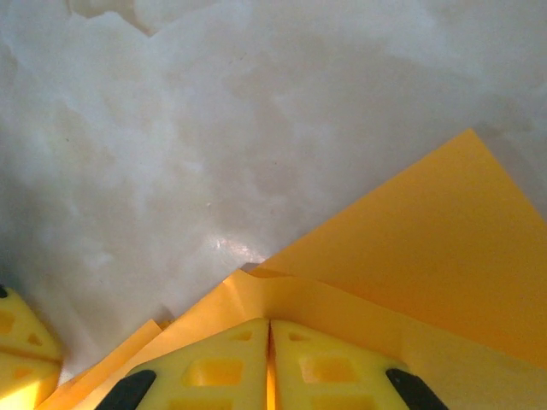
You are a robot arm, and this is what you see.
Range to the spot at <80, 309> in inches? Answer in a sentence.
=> Its depth is about 5.1 in.
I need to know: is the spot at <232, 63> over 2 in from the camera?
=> yes
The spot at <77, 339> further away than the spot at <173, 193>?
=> yes
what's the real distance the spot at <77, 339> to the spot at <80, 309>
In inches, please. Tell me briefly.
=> About 0.6 in apart.
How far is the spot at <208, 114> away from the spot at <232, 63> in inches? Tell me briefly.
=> Somewhere around 0.6 in.
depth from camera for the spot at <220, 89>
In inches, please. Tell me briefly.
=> Depth: 3.5 in.
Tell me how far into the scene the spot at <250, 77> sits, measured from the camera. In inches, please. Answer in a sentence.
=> The depth is 3.3 in.
